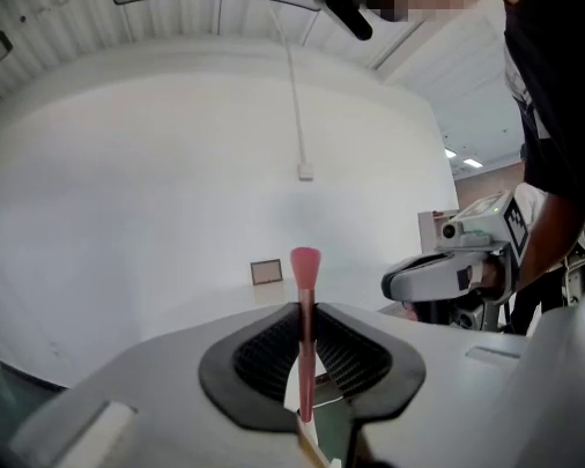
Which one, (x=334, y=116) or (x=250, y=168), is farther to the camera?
(x=334, y=116)

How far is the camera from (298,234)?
97.7 centimetres

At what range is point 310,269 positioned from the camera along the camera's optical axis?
4.56 inches

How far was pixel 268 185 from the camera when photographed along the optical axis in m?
0.934

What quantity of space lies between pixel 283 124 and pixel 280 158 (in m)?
0.252

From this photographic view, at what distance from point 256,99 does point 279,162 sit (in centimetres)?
46.5

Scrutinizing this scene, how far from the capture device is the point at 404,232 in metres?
1.251

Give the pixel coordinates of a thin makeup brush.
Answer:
[306,326]

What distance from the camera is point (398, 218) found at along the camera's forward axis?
1234 millimetres

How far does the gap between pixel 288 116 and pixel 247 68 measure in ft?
1.624

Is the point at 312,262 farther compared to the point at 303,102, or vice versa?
the point at 303,102

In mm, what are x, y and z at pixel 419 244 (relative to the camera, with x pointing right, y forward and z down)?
(1104, 1313, 110)

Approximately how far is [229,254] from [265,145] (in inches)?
25.36

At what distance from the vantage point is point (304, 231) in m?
0.987

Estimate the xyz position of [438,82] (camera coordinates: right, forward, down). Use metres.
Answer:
(1.831, 1.288, -1.897)

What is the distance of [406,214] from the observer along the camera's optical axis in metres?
1.272

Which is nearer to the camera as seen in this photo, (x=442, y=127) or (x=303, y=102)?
(x=303, y=102)

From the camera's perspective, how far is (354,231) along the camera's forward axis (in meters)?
1.094
